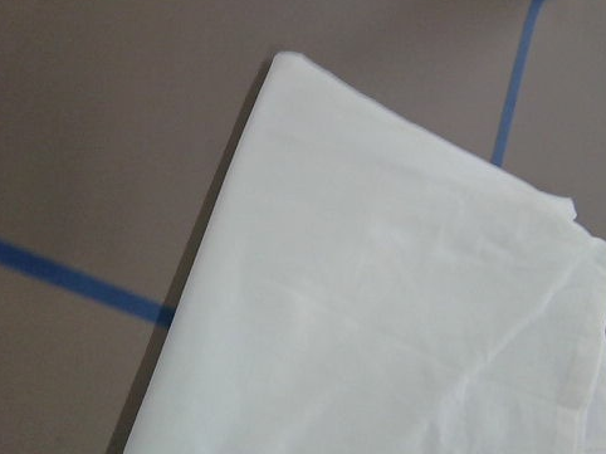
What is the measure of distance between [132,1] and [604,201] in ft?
1.227

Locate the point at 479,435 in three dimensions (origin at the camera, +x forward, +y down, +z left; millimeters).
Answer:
(359, 128, -109)

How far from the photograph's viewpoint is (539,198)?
0.423m

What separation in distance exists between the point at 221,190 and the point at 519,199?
225mm

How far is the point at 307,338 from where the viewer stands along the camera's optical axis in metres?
0.311

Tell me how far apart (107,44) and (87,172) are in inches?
2.54

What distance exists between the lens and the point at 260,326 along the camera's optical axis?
0.979ft

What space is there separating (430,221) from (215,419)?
0.585 feet

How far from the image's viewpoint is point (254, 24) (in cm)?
32.4

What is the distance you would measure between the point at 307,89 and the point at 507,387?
0.227 meters

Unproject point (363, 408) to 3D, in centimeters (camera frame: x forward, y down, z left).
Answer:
(32.2, 10.0, -3.4)

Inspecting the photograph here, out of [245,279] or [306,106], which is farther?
[306,106]

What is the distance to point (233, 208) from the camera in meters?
0.300

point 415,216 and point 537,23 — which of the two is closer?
point 415,216

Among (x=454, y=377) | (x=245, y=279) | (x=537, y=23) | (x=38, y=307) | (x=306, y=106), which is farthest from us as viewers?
(x=537, y=23)

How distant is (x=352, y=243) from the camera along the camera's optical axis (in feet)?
1.100

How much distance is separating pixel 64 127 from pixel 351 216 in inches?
6.26

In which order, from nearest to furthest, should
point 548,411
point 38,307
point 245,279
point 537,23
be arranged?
point 38,307 < point 245,279 < point 548,411 < point 537,23

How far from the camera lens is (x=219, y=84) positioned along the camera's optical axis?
307 mm

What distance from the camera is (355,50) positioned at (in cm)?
35.7

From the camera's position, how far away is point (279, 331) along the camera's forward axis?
303mm

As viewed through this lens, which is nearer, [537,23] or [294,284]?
[294,284]

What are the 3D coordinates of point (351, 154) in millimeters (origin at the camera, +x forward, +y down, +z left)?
(344, -43, -28)
